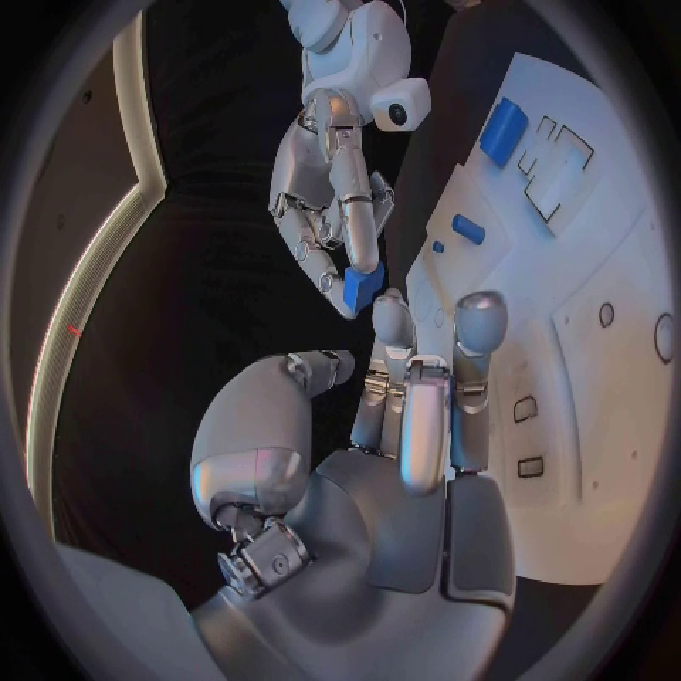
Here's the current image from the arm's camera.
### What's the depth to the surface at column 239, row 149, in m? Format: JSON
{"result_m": 0.870}

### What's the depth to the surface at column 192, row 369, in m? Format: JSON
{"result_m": 0.636}

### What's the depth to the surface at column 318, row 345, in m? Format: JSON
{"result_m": 0.771}

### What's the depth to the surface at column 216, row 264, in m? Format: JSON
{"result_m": 0.841}

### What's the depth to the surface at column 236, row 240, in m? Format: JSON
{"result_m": 0.916}

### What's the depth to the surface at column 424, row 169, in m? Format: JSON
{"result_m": 0.338}

